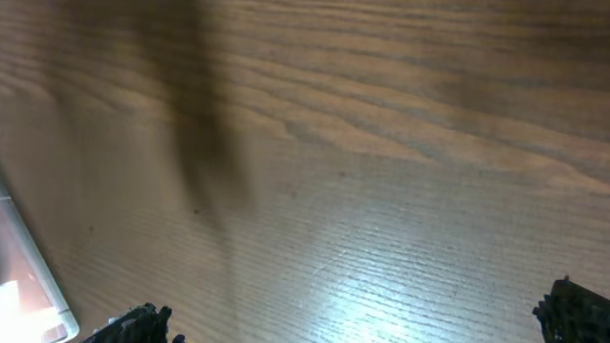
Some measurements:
Project the fingertip-to-phone at pixel (22,323) vector onto the approach axis: how long is it, in centimeters?
Answer:
6.3 cm.
Checking alignment with the phone at pixel (22,323): does the arm go left or right?
Answer:
Left.
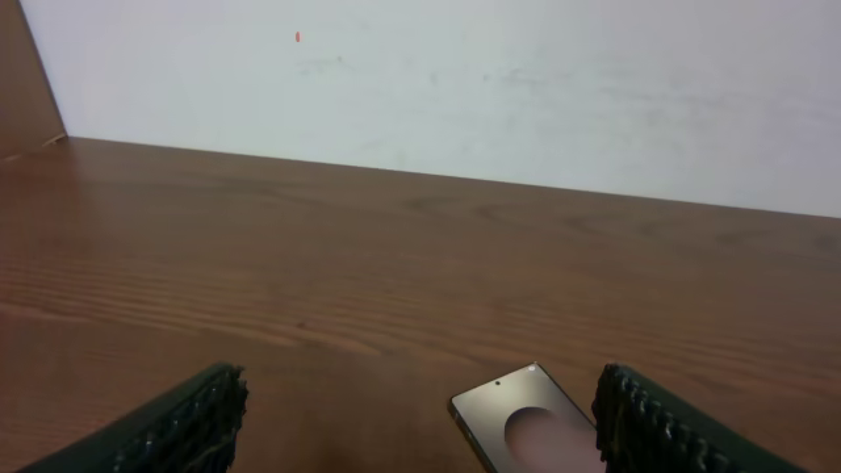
Project the fingertip-to-phone at pixel (527,428) vector onto the approach axis: how long is it, in centimeters?
Answer:
11.9 cm.
Checking alignment with the phone at pixel (527,428): does the arm go left or right?
Answer:
Right.
